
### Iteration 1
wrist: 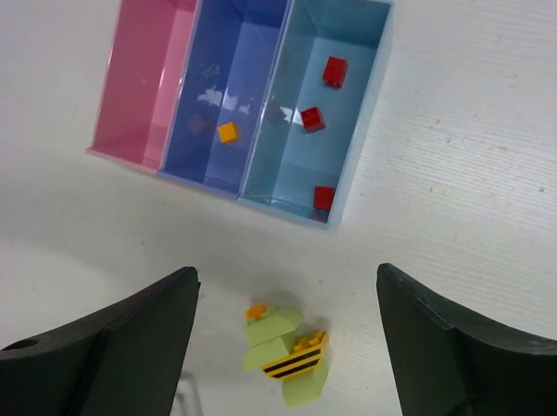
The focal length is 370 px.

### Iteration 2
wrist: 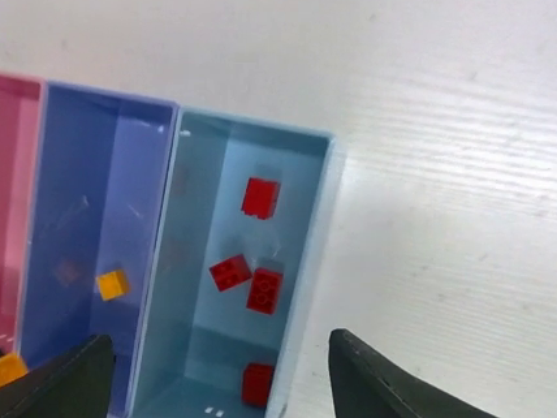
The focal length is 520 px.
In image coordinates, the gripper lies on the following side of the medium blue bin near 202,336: right.
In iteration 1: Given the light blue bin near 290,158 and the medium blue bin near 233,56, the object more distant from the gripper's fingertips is the medium blue bin.
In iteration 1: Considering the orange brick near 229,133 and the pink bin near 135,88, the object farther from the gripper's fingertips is the pink bin.
